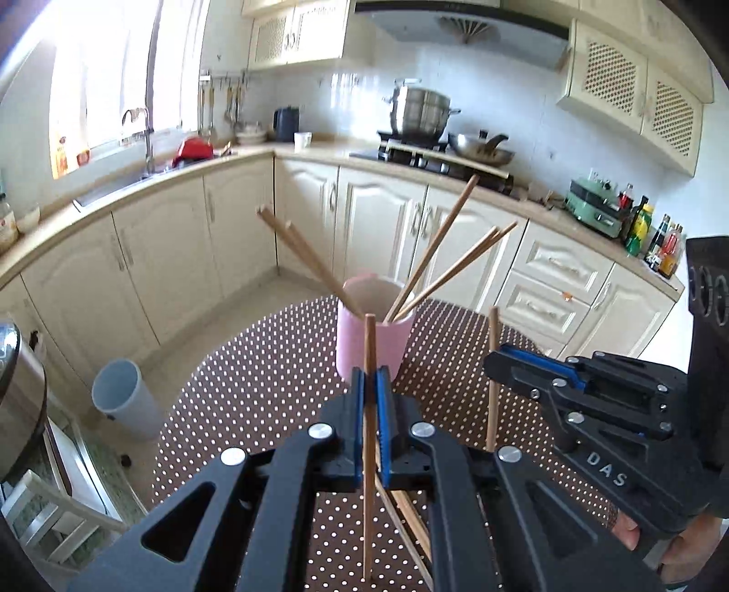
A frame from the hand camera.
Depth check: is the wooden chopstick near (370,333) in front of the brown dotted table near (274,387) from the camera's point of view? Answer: Yes.
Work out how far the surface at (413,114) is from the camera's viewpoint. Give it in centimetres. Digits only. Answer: 106.0
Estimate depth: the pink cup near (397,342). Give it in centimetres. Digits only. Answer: 29.2
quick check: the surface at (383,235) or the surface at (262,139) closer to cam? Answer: surface at (383,235)
